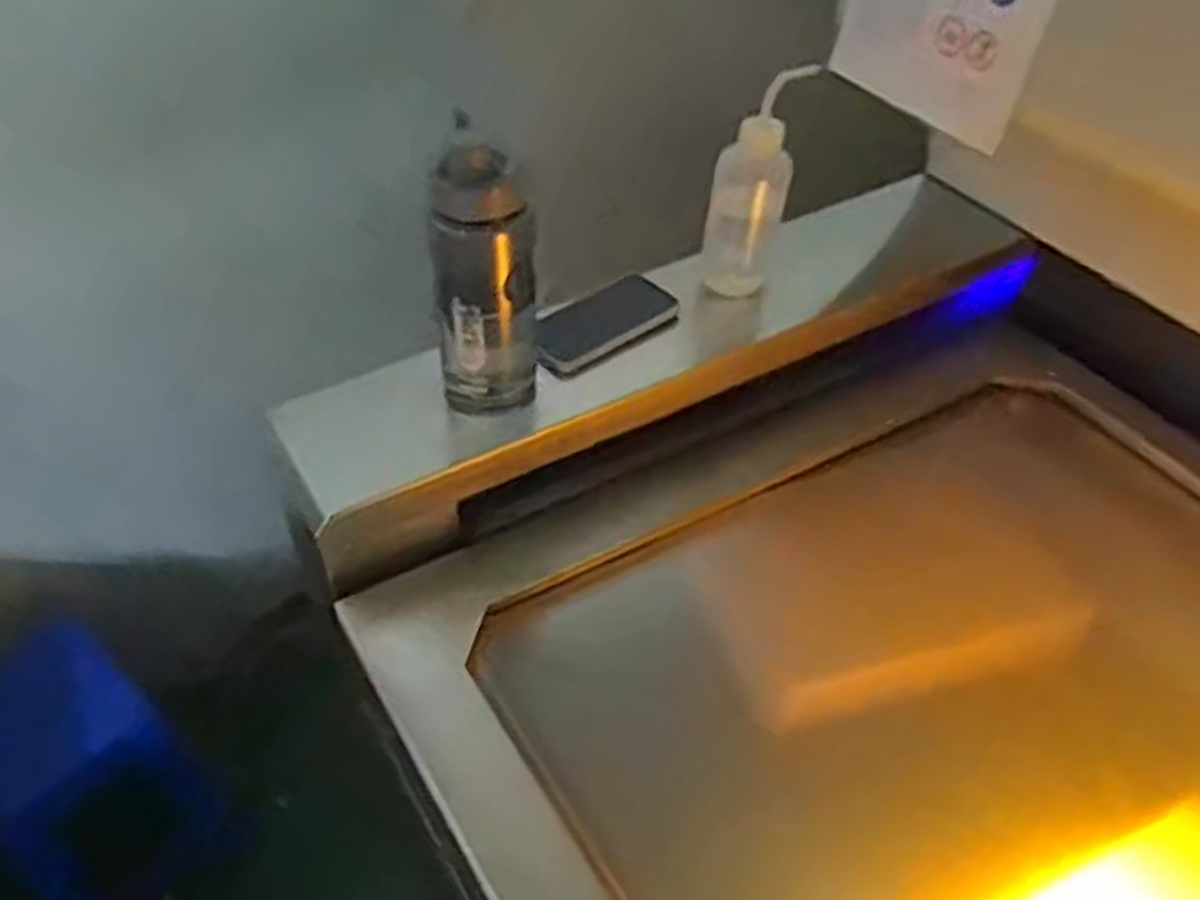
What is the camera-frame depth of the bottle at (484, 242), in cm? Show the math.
Opposite edges: (464, 112), (462, 415)
Physical size across the view ~ 26.9 cm
Apparent size = sqrt((464 - 462)**2 + (415 - 112)**2) = 303 px
Focal length ~ 920 px
Depth = focal length * physical size / apparent size = 920 * 26.9 / 303 = 81.7 cm
